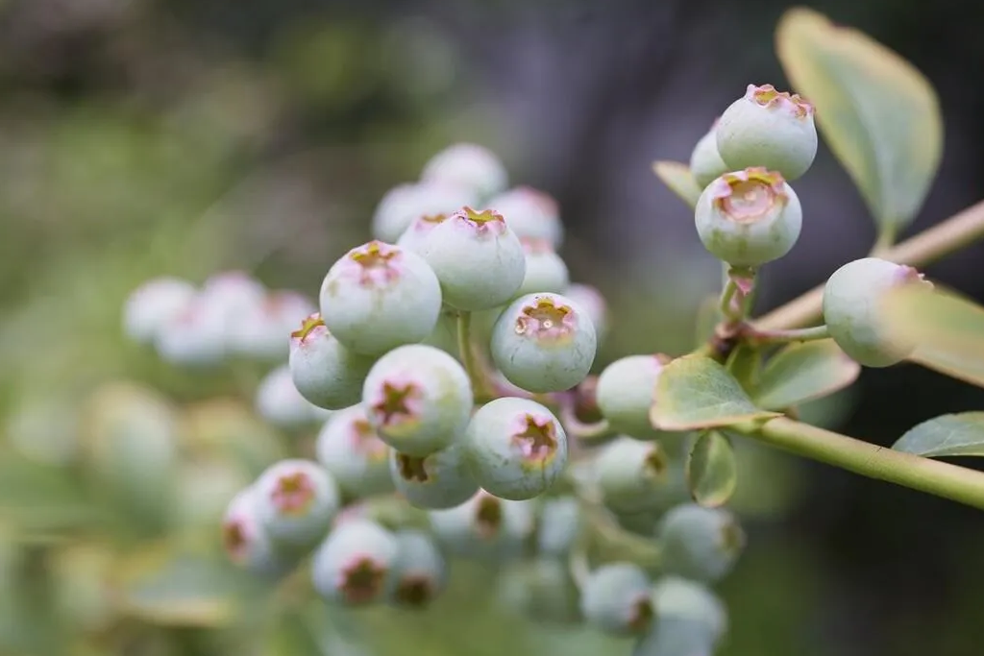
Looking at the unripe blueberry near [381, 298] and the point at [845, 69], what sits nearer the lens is the unripe blueberry near [381, 298].
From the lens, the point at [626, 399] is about 14.8 cm away.
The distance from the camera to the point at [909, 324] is 11.7 cm.
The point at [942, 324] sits 11.7 cm from the camera.
